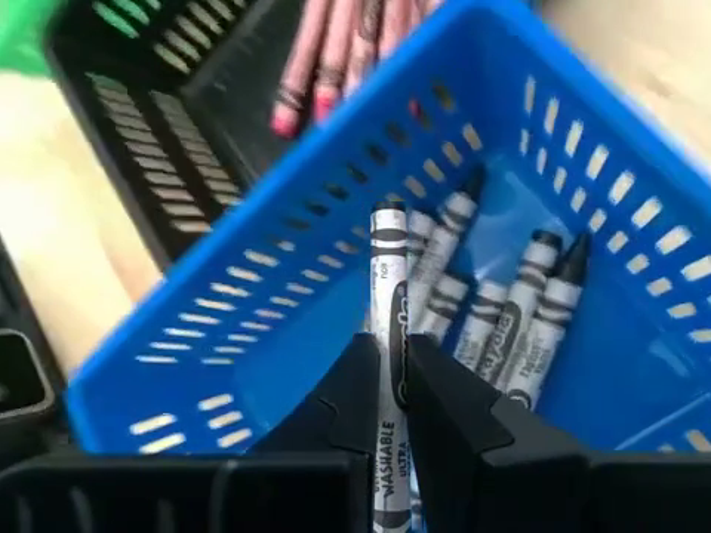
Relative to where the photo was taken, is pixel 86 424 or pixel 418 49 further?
pixel 86 424

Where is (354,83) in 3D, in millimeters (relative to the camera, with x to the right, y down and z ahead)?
(0, -60, 159)

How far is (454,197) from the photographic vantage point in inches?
5.57

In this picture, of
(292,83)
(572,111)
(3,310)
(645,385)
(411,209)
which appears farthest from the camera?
(3,310)

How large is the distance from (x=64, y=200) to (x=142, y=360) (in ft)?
0.439

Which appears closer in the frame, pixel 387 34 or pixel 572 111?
pixel 572 111

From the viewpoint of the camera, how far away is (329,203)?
124 millimetres

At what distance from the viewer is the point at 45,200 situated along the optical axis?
23.9cm

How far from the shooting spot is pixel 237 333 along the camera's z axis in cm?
15.8

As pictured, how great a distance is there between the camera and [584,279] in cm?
12.7

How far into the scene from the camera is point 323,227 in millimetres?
132

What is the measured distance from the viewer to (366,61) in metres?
0.159

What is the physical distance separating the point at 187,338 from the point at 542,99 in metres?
0.115

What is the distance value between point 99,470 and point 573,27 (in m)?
0.159

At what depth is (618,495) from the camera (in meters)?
0.037

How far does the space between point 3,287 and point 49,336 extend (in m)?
0.045

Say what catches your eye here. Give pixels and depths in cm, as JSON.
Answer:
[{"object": "grey crayon", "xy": [388, 274], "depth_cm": 10.7}]

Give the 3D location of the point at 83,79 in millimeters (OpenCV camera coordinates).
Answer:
(-91, -63, 159)
